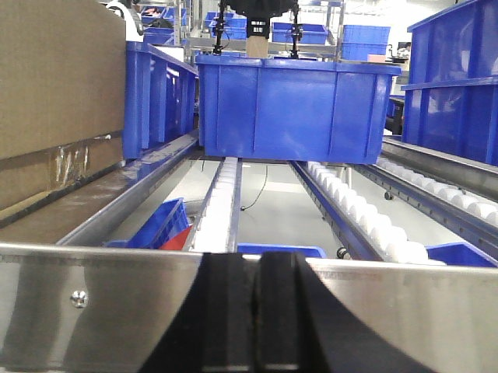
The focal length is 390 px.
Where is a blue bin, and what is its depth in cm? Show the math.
Position in the image: (292, 109)
Edge pixels: (200, 102), (385, 113)
Span in the image = √((385 - 200)² + (113 - 102)²) = 185 px
Real span ≈ 32.5 cm
Depth = focal length · real span / span in the image = 390 · 32.5 / 185 = 68.5 cm
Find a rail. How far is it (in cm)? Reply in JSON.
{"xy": [101, 311], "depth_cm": 20.6}
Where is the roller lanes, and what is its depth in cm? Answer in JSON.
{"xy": [358, 214], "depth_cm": 39.5}
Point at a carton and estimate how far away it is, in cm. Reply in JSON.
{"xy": [55, 92], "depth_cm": 34.0}
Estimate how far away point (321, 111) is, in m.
0.667
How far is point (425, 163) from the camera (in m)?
0.746
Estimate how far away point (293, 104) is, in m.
0.666
